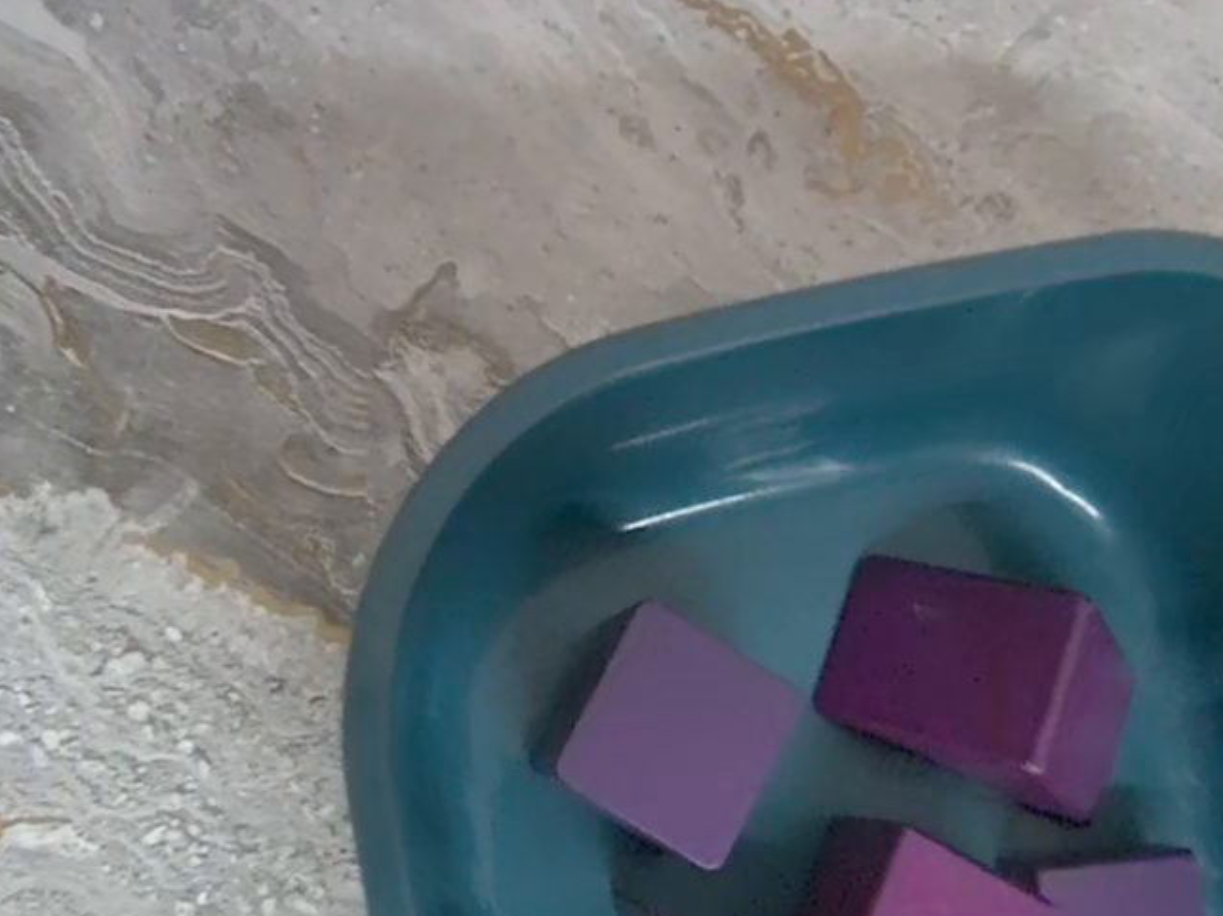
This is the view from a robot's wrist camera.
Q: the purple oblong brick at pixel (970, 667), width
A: ~3.2 cm
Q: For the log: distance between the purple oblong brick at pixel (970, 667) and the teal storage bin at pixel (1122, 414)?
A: ~4.9 cm
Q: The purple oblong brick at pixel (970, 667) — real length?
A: ~5.0 cm
